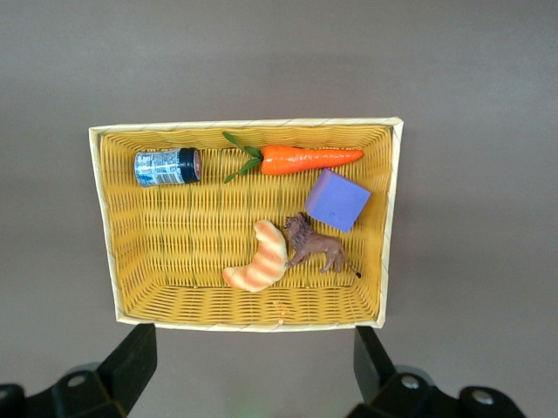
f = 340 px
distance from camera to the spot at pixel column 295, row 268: 523 mm.
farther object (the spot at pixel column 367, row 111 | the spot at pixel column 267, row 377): The spot at pixel column 267, row 377.
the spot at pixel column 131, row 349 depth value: 125 mm.
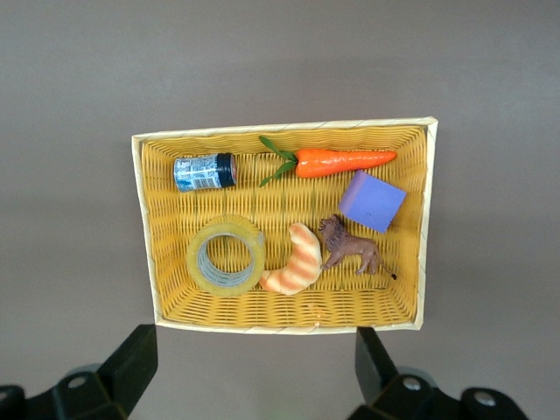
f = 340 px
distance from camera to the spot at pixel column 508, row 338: 545 mm.
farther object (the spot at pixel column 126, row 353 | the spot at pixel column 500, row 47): The spot at pixel column 500, row 47.
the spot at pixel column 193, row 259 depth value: 466 mm.
